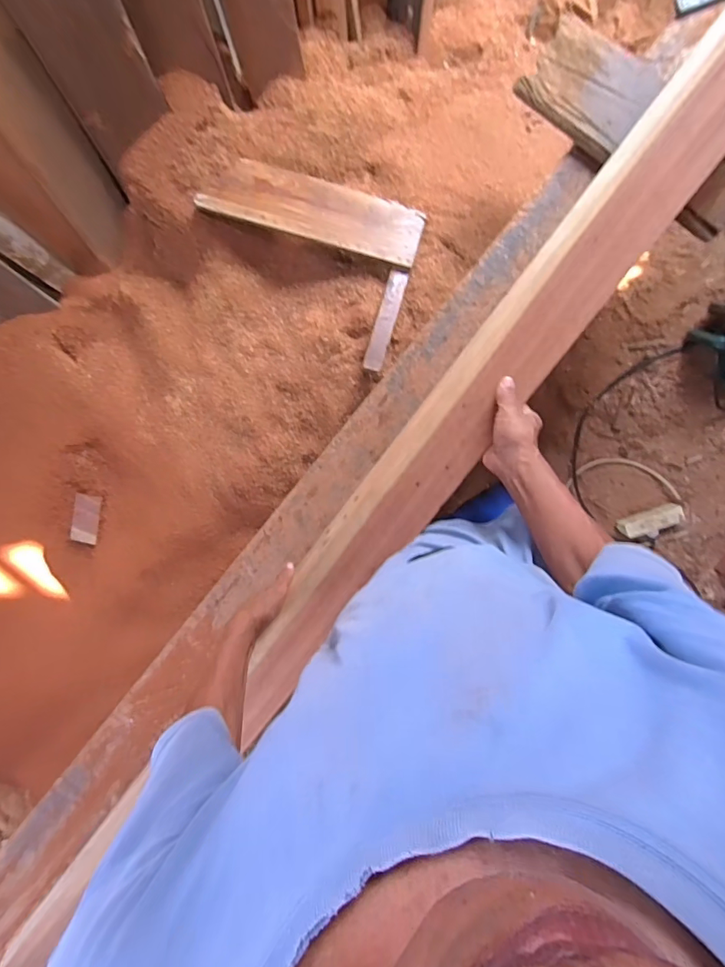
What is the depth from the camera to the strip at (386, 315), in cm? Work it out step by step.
Edge pixels: (400, 270), (370, 373)
True size across the view ≈ 19.0 cm
Size in pixels = √((400 - 370)² + (373 - 270)²) = 107 px
Focal length ≈ 450 px
Depth = focal length × true size / size in pixels = 450 × 19.0 / 107 = 79.9 cm
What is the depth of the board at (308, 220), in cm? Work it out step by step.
Edge pixels: (195, 194), (415, 256)
True size across the view ≈ 40.9 cm
Size in pixels = √((415 - 195)² + (256 - 194)²) = 229 px
Depth = focal length × true size / size in pixels = 450 × 40.9 / 229 = 80.4 cm
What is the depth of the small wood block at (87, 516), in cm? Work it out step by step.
Edge pixels: (89, 494), (82, 545)
True size across the view ≈ 10.8 cm
Size in pixels = √((89 - 82)² + (545 - 494)²) = 51 px
Depth = focal length × true size / size in pixels = 450 × 10.8 / 51 = 95.3 cm
